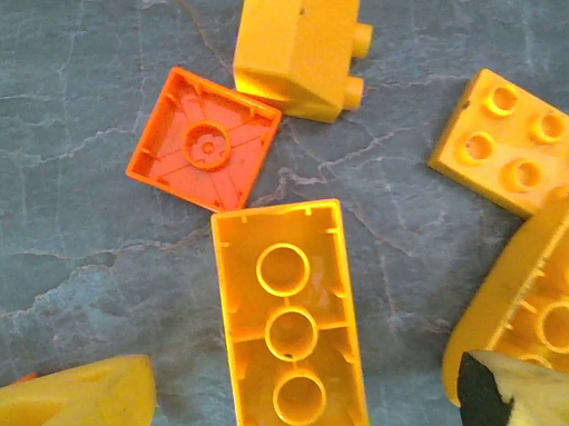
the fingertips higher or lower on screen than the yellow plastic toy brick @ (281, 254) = lower
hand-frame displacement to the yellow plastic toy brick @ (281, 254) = 0 inches to the left / 1 inch up / 1 inch forward
